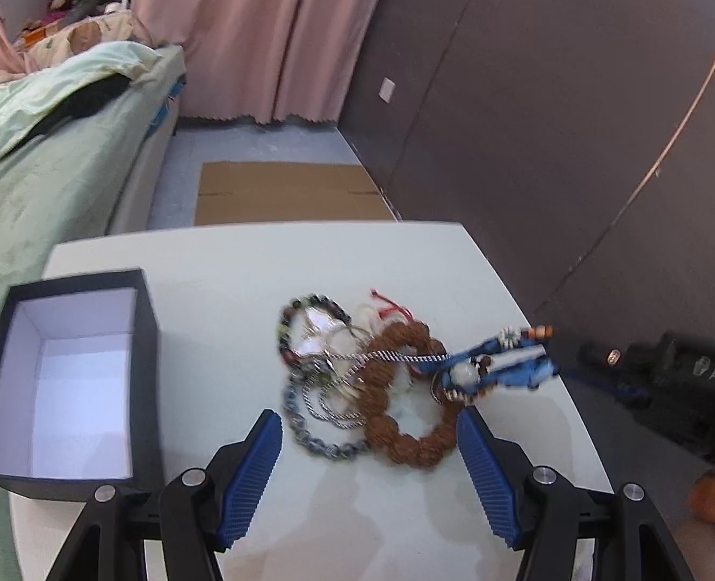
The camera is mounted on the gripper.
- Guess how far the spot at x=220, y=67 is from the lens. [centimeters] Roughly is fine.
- 113 cm or so.
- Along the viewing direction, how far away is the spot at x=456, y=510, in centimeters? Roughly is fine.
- Estimated at 17 cm.
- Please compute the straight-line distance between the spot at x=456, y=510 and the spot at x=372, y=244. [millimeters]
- Around 238 mm, point to point.
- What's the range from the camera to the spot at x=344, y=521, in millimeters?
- I'd say 151 mm.
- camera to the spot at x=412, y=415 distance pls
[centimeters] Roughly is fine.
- It's 21 cm away.
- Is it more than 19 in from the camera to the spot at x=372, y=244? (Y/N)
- N.
